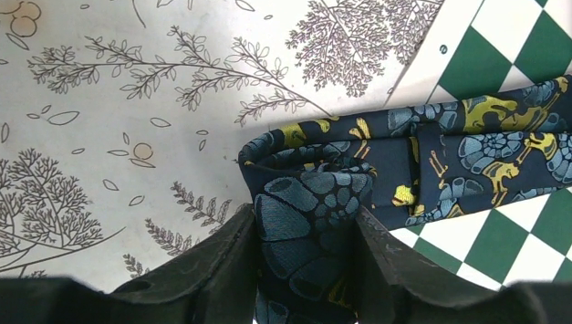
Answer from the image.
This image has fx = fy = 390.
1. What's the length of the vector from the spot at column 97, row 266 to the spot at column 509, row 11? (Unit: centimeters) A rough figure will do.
Approx. 24 centimeters.
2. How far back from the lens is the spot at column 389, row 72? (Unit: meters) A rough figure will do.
Approx. 0.19 meters.
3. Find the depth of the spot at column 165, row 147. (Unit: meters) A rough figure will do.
Approx. 0.17 meters.
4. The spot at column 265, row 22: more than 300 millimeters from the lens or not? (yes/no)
No.
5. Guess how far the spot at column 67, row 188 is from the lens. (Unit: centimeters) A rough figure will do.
Approx. 16 centimeters.
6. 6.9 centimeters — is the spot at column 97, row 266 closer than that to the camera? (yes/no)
No.
